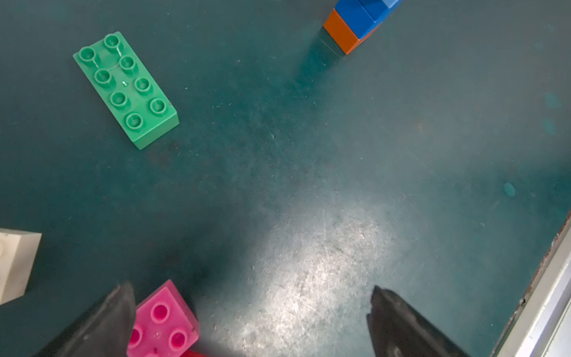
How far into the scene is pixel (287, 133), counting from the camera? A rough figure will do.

around 19 centimeters

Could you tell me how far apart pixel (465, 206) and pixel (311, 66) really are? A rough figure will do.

around 16 centimeters

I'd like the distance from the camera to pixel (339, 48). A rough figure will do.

around 21 centimeters

